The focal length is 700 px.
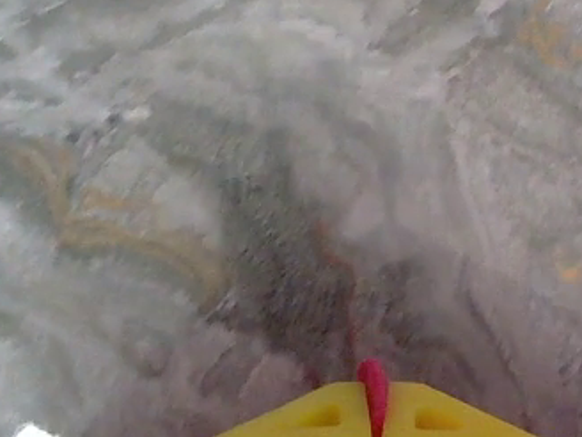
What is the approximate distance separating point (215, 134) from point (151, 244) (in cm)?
3.8

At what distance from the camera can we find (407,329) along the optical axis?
0.21 metres

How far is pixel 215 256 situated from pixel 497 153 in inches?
3.55

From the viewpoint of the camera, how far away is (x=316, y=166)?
0.680 ft

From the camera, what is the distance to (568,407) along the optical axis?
0.714 ft

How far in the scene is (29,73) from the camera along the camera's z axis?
205 millimetres

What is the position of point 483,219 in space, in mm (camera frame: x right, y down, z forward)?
(59, 0, 208)

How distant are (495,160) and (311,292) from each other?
6.8cm

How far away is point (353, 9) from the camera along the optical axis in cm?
19.9

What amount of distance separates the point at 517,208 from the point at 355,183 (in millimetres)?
50

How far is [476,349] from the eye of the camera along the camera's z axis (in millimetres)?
215

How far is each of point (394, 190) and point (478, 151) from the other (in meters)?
0.03

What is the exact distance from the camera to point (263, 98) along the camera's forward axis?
204 millimetres

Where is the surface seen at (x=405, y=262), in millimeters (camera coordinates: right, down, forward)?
(35, 13, 211)

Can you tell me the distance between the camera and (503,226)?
0.21 m

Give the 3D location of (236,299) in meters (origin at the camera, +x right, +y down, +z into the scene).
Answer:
(-0.016, 0.024, 0.214)

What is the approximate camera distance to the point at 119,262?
0.700 ft

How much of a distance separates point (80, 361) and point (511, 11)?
0.17 metres
